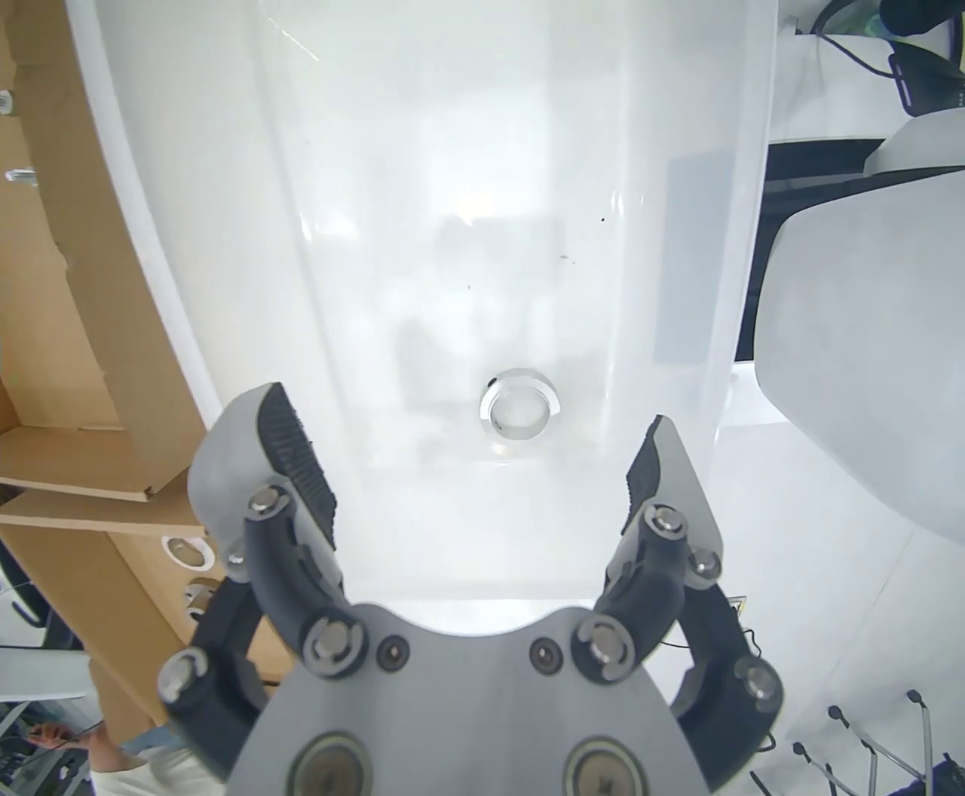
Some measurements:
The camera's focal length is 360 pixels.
**Question:** What would you say the width of the round metal flanged hub at (517, 405) is? Roughly is fine.
**Answer:** It's about 5 cm across.

**Question:** From this vantage point, how far off is the round metal flanged hub at (517, 405)? Roughly is fine.
**Answer:** 22 cm or so.

